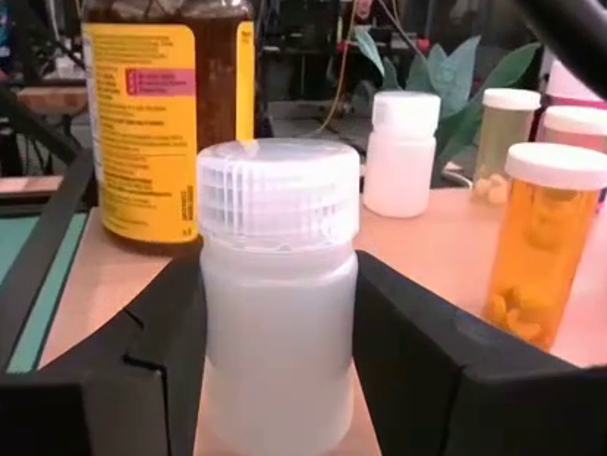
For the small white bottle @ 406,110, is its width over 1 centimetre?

Yep

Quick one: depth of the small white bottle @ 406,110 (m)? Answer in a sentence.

The range from the camera to the small white bottle @ 406,110 is 0.230 metres.

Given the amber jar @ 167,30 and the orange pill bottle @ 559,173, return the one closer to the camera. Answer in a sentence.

Of the amber jar @ 167,30 and the orange pill bottle @ 559,173, the camera is closer to the orange pill bottle.

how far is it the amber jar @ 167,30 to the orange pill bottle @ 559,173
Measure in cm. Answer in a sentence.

As the crow flies, the amber jar @ 167,30 to the orange pill bottle @ 559,173 is 13.0 centimetres.

